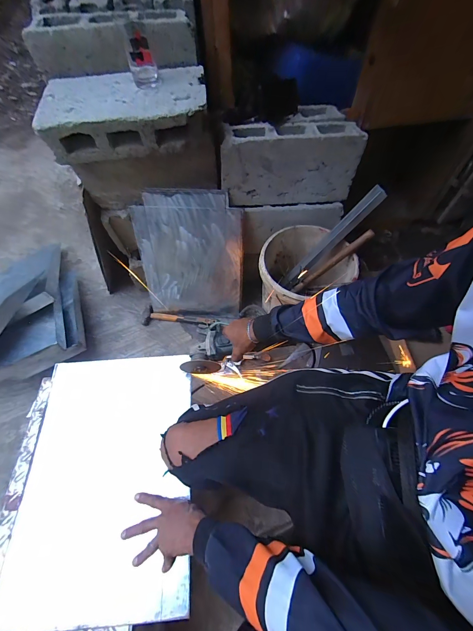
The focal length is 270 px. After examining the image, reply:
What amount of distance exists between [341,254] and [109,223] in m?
0.747

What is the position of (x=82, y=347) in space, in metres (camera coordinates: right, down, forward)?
(-0.532, 0.111, 0.930)

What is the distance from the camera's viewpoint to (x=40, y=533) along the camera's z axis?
1.772 ft

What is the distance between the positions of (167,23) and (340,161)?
534mm

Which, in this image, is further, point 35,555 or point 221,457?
point 35,555

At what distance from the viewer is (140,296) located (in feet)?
3.772

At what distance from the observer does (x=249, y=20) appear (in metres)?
0.722

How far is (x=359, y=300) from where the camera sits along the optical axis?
0.441 metres

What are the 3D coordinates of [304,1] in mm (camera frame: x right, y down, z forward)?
(163, -757, 650)

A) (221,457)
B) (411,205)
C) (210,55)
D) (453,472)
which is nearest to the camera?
(453,472)

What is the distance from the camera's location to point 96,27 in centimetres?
60.7

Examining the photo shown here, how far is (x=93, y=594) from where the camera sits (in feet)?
1.619

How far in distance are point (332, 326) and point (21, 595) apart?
74.6 centimetres

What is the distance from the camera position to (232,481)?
0.434m

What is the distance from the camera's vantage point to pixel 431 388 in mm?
337

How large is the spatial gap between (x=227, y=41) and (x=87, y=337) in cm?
102.7

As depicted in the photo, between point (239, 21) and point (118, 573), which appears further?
point (239, 21)

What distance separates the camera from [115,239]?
0.961m

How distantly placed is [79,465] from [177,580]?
1.026 ft

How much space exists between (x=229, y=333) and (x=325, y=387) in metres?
0.255

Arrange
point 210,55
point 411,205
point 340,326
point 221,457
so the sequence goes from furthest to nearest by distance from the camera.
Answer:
point 411,205
point 210,55
point 340,326
point 221,457

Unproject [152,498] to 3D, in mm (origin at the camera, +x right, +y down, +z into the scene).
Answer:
(-173, 378, 558)

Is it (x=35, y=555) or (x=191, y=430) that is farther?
(x=35, y=555)
